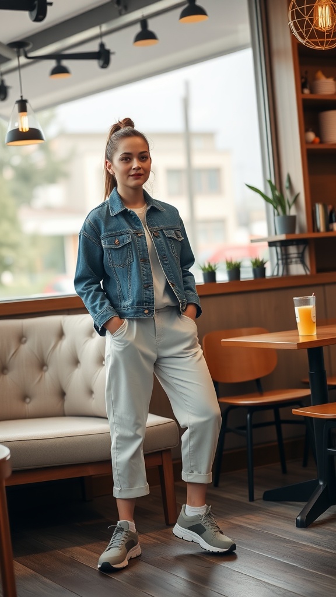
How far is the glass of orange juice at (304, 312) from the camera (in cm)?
274.6
